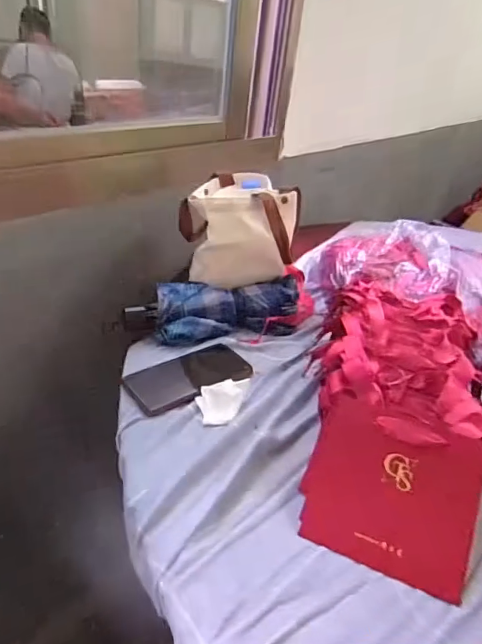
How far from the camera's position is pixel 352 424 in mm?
461

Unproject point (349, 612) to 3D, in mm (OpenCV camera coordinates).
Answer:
(88, 236, 375)

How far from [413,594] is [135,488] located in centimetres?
26.4

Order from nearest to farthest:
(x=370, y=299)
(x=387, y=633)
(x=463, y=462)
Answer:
(x=387, y=633) → (x=463, y=462) → (x=370, y=299)

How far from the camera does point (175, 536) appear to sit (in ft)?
1.31

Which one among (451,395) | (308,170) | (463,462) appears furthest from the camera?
(308,170)

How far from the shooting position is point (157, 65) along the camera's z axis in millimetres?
948

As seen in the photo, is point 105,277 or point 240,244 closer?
point 240,244

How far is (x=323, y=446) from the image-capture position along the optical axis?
1.549 feet

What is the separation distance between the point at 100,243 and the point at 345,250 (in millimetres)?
450

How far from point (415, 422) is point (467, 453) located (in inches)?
1.98

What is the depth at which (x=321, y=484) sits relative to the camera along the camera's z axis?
0.45 metres

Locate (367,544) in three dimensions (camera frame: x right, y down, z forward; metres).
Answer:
(0.113, 0.200, 0.416)

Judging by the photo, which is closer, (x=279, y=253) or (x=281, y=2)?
(x=279, y=253)

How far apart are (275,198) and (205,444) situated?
14.90 inches

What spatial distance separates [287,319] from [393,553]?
14.66 inches

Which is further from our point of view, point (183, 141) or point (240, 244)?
point (183, 141)

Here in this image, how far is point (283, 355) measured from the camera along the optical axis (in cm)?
66.8

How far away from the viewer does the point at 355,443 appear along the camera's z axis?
45.3 centimetres

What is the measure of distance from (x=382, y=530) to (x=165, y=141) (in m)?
0.71

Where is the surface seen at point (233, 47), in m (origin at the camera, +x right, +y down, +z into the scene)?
(-0.015, -0.496, 0.804)

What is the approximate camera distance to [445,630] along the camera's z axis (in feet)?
1.22

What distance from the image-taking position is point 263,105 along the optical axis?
986 millimetres
